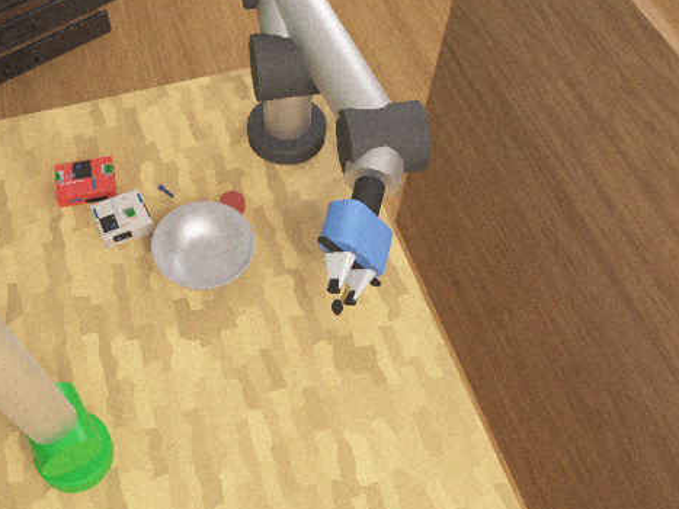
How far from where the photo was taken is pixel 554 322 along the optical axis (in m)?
1.360

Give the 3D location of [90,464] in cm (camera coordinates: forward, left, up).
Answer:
(92.7, 31.1, -26.4)

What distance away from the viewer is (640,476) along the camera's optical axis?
4.037ft

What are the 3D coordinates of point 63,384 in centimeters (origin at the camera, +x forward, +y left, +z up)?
(88.0, 33.0, -15.6)

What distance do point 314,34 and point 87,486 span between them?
68.0 cm

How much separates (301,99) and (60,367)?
0.532m

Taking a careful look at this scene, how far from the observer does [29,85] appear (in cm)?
217.7

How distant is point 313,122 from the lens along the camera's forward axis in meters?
1.254

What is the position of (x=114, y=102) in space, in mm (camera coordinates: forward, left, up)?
(1290, 394, 266)

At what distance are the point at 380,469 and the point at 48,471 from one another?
41.4 cm

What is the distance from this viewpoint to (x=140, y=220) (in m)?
1.133

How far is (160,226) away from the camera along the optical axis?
3.641 feet

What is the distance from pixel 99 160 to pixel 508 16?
69.4 centimetres

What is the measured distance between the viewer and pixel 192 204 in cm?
113.3

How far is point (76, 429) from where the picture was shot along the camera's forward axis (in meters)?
0.847

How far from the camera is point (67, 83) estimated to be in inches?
86.27
